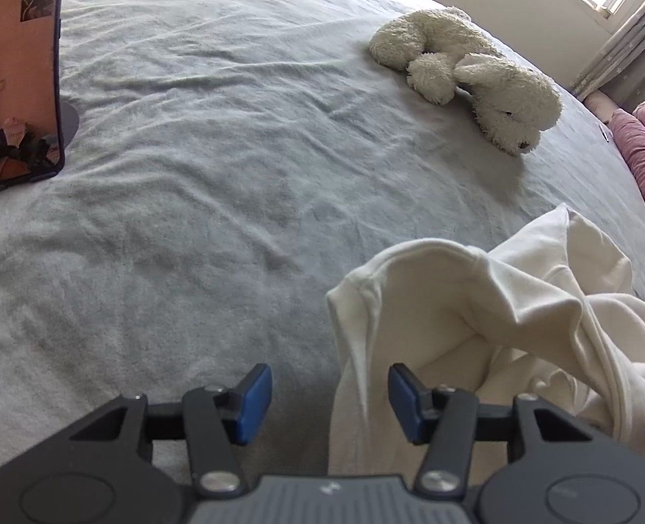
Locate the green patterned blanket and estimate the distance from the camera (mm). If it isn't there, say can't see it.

can't see it

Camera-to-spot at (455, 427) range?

Approximately 76 millimetres

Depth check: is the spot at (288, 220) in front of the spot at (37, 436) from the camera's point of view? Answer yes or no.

No

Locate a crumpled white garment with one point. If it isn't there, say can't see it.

(500, 320)

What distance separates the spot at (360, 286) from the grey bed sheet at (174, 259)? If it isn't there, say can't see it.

Approximately 100 millimetres

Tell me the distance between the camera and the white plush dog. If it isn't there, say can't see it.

Approximately 380 millimetres

